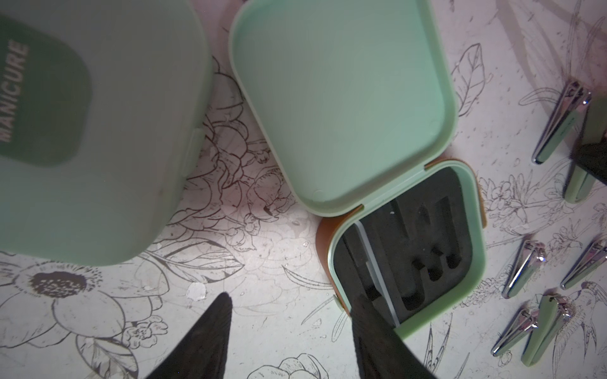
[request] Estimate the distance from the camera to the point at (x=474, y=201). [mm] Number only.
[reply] 141
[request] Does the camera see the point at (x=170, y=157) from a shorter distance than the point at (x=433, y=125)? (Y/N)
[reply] Y.
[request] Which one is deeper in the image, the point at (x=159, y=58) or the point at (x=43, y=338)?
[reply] point at (x=43, y=338)
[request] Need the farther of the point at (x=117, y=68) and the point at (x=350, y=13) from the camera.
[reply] point at (x=350, y=13)
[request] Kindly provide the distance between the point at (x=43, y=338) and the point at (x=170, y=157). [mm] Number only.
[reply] 127
